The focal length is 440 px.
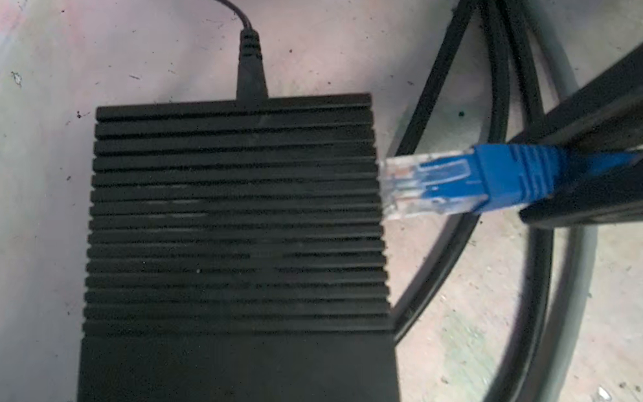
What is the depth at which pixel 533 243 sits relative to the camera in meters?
0.182

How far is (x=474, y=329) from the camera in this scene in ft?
0.573

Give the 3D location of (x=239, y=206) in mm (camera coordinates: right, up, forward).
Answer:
(-19, -1, 93)

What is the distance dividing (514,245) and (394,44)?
90mm

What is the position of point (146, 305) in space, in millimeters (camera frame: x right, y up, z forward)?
(-37, -20, 85)

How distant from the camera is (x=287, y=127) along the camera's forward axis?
0.325ft

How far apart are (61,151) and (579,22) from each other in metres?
0.225

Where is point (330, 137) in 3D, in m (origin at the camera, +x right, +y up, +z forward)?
(0.001, 0.013, 0.099)

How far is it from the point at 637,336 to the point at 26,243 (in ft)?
0.773

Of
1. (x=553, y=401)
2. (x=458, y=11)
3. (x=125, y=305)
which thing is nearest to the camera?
(x=125, y=305)

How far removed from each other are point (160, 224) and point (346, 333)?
4.4 centimetres

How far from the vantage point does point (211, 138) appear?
3.78 inches

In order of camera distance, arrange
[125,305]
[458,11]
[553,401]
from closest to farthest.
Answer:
[125,305], [553,401], [458,11]

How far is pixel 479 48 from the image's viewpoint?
20.0 centimetres

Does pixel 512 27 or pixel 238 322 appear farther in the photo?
pixel 512 27

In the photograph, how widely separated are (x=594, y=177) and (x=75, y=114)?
18.2 cm

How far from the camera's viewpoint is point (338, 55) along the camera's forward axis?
194 millimetres

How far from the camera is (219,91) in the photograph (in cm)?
18.5

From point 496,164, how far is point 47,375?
0.551ft

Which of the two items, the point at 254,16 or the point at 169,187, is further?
the point at 254,16

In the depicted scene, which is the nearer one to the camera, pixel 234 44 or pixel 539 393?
pixel 539 393

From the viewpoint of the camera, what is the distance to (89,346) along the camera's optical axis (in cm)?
8.2

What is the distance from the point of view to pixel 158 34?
18.9cm
